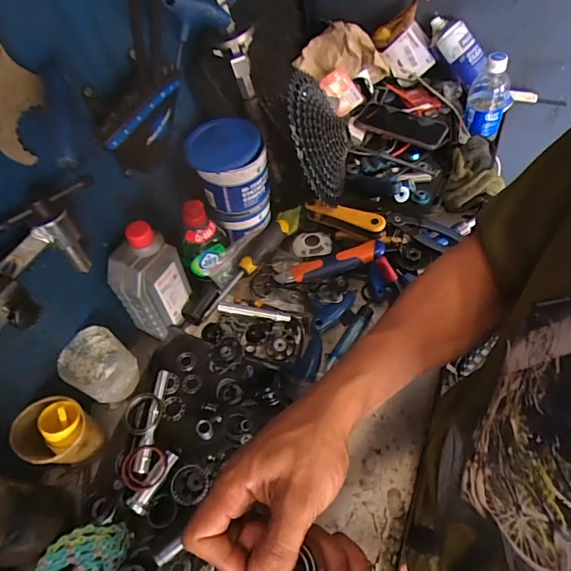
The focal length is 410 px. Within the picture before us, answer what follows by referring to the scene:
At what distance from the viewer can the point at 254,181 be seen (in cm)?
56.2

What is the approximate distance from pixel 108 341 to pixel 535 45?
2.889 feet

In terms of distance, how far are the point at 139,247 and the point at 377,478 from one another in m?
0.39

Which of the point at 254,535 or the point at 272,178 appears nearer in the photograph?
the point at 254,535

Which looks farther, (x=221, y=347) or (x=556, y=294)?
(x=221, y=347)

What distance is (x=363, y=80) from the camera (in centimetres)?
77.1

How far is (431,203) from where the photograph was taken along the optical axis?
641 millimetres

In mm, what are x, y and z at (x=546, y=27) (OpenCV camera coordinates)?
(465, -459, 727)

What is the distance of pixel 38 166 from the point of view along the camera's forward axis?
1.267 feet

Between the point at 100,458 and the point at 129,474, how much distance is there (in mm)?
71

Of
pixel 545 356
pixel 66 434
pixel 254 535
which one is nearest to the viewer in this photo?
pixel 545 356

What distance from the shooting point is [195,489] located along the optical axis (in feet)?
1.56

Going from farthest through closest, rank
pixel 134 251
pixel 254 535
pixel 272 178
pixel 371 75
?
pixel 371 75 > pixel 272 178 > pixel 134 251 > pixel 254 535

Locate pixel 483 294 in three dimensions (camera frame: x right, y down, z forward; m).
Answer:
(0.171, 0.008, 0.354)

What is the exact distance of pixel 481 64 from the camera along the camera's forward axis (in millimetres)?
757

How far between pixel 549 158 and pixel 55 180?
0.43 metres

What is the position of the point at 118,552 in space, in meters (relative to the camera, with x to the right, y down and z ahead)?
(-0.180, 0.288, 0.442)

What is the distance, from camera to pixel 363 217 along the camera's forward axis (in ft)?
2.00

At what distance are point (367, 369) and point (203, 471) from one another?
286 mm

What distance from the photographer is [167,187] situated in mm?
553

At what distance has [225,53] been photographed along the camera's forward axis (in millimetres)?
505

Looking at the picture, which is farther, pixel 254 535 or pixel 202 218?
pixel 202 218

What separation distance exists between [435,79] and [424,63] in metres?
0.08
